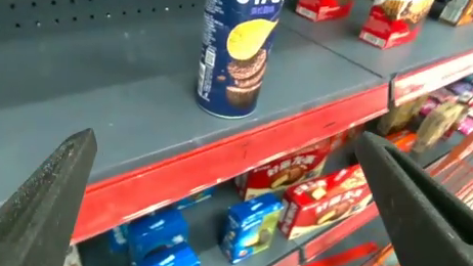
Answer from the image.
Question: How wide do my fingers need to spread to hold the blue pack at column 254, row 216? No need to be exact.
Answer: 12 cm.

